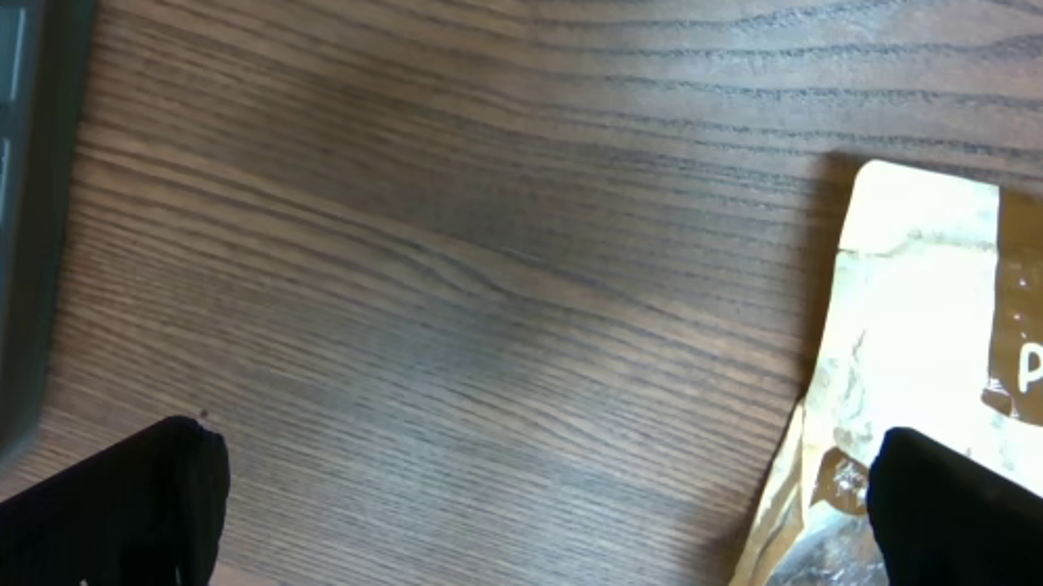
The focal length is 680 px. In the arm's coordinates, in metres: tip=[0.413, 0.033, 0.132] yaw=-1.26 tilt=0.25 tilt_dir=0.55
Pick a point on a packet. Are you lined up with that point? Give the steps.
Packet: pixel (1014, 344)
Where the gripper would land: (564, 229)
Error right in the image ≈ 0.130 m
Error up in the image ≈ -0.021 m
Image right, in the arm's axes = (cos(yaw), sin(yaw)) = (cos(-1.26), sin(-1.26)) = (0.306, -0.952)
Image up, in the arm's axes = (-sin(yaw), cos(yaw)) = (0.952, 0.306)
Move = error right * image right + error up * image up = 0.130 * (0.306, -0.952) + (-0.021) * (0.952, 0.306) = (0.020, -0.130) m
Target = tip + move = (0.413, 0.033) + (0.020, -0.130) = (0.433, -0.097) m
Distance to move = sqrt(0.020^2 + (-0.130)^2) = 0.132 m
Lined up (within 0.02 m)? 0.132 >= 0.02, so no
